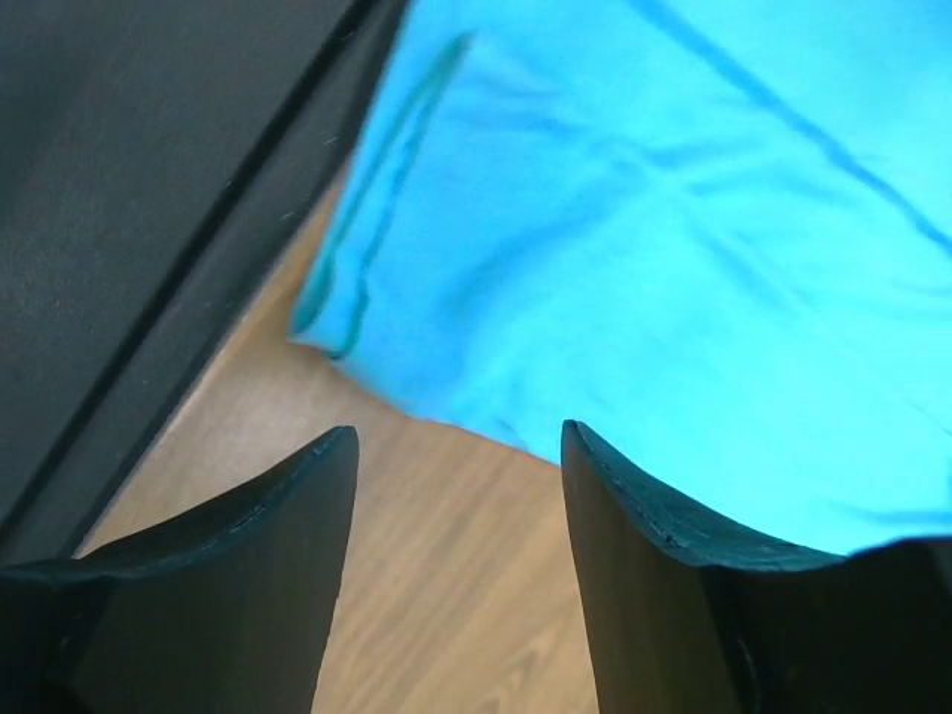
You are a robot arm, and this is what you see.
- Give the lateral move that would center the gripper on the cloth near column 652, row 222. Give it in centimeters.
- Should be 6.8 centimeters to the right.
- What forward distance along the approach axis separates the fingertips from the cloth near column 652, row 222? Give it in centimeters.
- 9.2 centimeters from the fingertips.
